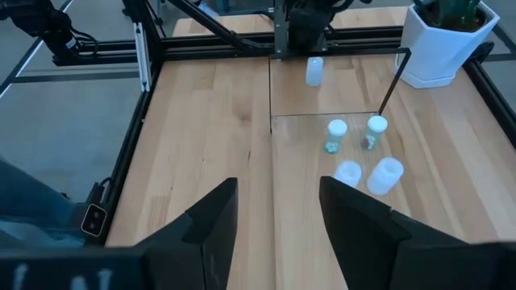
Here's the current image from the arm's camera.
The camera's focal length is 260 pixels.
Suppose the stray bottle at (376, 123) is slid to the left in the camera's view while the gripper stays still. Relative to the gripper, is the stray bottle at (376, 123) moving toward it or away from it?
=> Toward it.
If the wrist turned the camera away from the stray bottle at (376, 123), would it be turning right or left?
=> Left.
